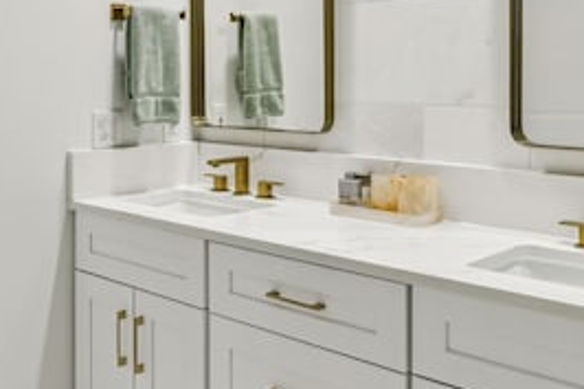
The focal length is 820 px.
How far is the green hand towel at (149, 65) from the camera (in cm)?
266.0
